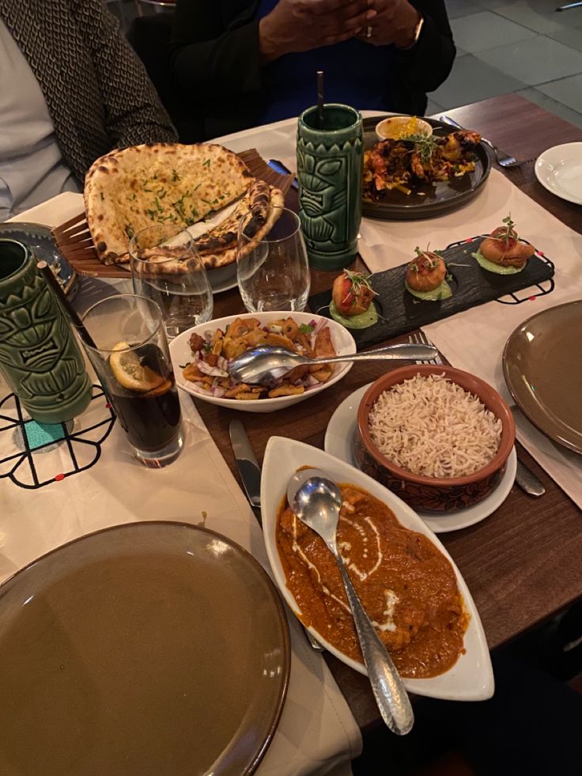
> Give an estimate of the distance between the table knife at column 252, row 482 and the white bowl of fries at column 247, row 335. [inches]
~5.5 inches.
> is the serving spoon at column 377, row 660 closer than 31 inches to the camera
Yes.
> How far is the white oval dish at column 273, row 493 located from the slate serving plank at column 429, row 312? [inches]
~11.0 inches.
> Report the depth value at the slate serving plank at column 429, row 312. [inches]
~28.2 inches.
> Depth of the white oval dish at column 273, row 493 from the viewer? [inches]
~21.0 inches.
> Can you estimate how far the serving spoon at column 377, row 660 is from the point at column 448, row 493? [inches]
~5.1 inches.
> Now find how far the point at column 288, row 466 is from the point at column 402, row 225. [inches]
~15.9 inches.
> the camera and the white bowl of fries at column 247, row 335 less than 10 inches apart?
No.
